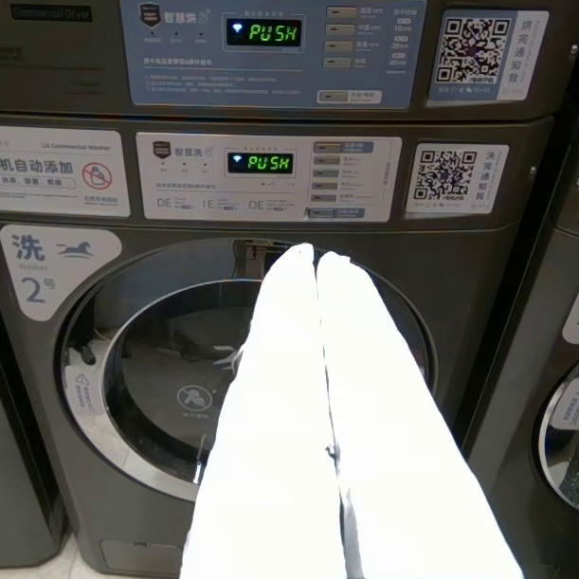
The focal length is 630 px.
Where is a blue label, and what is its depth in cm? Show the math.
Position in the image: (226, 51)
Endpoints: (126, 49), (417, 55)
Apparent span = √((417 − 126)² + (55 − 49)²) = 291 px
Physical span ≈ 28.0 cm
Distance = focal length × physical span / apparent span = 630 × 28.0 / 291 = 60.6 cm
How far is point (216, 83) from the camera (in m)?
0.615
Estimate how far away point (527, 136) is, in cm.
66.7
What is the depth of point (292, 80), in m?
0.612
